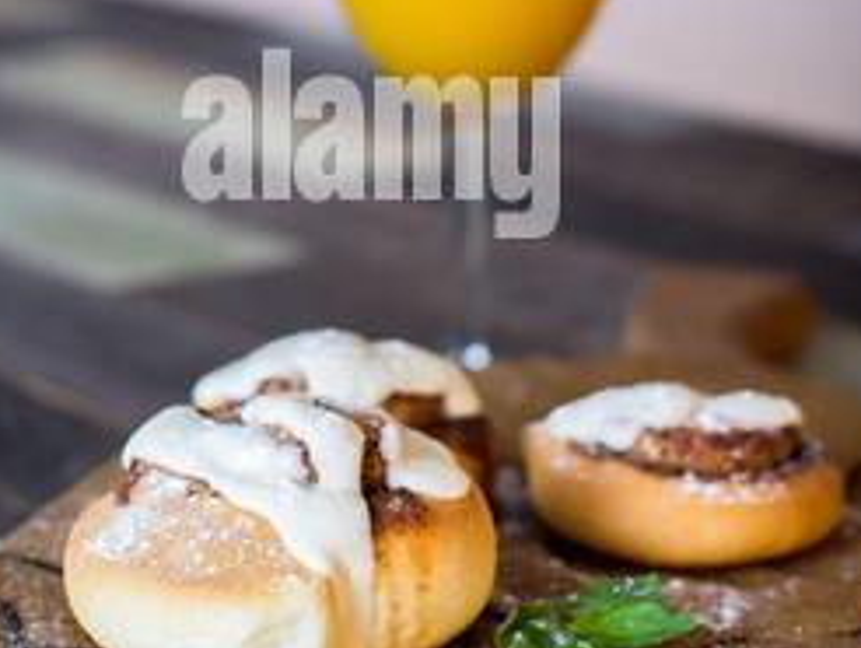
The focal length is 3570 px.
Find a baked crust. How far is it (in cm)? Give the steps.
Position in the image: (257, 593)
Opposite edges: (68, 586), (491, 583)
Size in the image = √((491 - 68)² + (586 - 583)²) = 423 px
Physical size ≈ 8.7 cm
Distance = focal length × physical size / size in the image = 3570 × 8.7 / 423 = 73.4 cm
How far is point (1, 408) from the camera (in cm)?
98.6
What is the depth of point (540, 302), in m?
1.13
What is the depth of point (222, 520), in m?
0.73
